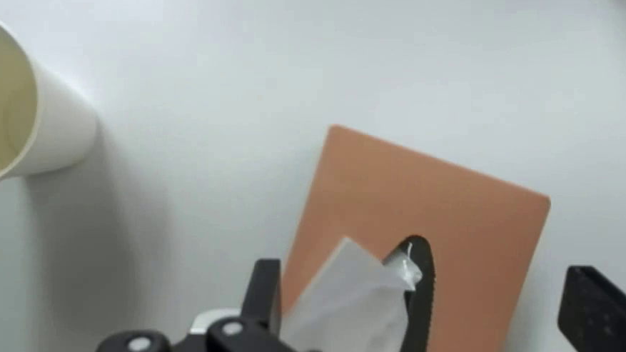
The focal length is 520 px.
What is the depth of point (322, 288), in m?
0.24
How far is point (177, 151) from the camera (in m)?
0.37
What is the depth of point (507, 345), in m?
0.39
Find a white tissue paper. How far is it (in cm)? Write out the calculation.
Position in the image: (337, 305)
Edge pixels: (310, 283), (405, 328)
Span in the image = √((405 - 310)² + (328 - 283)²) = 105 px
Real span ≈ 4.9 cm
Depth = focal length · real span / span in the image = 520 · 4.9 / 105 = 24.3 cm
